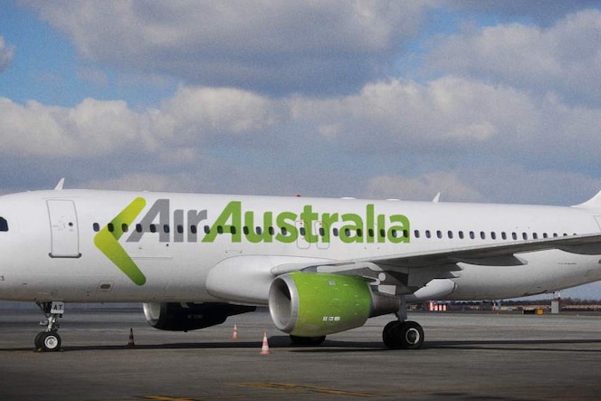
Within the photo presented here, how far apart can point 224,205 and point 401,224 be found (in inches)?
217

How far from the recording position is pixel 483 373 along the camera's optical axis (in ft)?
58.6

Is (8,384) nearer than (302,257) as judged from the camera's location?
Yes

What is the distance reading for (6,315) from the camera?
243 feet

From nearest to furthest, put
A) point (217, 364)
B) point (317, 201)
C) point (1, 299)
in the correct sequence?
point (217, 364) → point (1, 299) → point (317, 201)

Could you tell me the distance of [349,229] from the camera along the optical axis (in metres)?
27.8

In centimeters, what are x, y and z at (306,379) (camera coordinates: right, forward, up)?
(10, 1642, -294)

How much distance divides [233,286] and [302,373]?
8011 millimetres

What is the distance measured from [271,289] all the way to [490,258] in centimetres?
572

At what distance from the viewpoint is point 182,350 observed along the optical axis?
82.1 feet

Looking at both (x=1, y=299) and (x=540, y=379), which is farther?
(x=1, y=299)

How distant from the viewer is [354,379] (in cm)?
1649

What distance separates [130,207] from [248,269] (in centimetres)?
339

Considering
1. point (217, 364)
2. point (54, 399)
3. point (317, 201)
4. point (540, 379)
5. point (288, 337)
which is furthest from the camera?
point (288, 337)

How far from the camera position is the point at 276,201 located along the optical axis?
27322 mm

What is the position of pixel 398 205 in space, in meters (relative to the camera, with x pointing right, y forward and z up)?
(2.87, 29.24, -0.13)

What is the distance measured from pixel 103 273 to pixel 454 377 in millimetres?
10465

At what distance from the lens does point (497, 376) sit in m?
17.2

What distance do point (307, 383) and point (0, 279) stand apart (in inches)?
409

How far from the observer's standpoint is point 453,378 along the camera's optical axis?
1669 cm

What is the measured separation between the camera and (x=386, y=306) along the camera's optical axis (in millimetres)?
25042

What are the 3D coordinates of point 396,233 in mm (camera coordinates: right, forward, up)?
(2741, 28476, -953)

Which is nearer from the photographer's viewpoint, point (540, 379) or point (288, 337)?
point (540, 379)
